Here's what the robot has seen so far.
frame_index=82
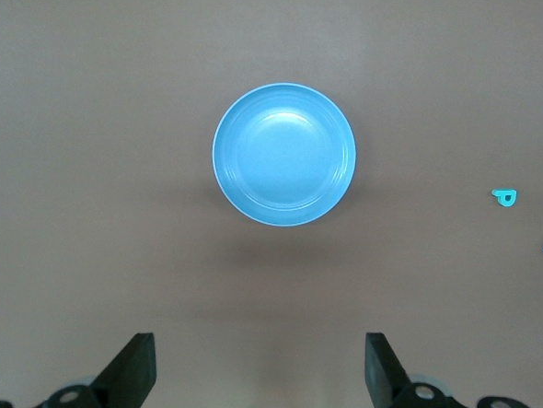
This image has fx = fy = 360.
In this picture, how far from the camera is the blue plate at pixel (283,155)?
51.1 cm.
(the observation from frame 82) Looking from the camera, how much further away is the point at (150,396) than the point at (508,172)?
12.8 cm.
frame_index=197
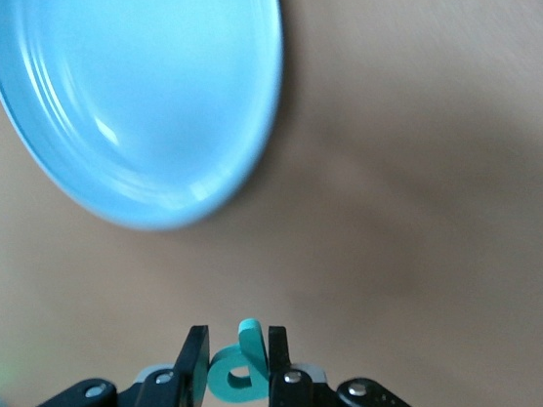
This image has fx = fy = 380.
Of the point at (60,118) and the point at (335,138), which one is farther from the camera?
The point at (60,118).
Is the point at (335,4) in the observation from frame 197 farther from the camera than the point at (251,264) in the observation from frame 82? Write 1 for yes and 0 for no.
0
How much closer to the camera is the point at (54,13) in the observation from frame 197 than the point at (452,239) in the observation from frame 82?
31.2 cm.
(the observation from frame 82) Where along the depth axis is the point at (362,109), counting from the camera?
49.6 cm.
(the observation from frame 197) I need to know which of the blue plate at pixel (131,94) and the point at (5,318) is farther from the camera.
The point at (5,318).
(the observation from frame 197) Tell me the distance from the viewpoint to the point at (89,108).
23.5 cm.
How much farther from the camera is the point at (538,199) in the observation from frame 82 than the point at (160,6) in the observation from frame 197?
31.5 cm.
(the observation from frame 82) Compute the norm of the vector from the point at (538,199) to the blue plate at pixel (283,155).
38.5 cm.
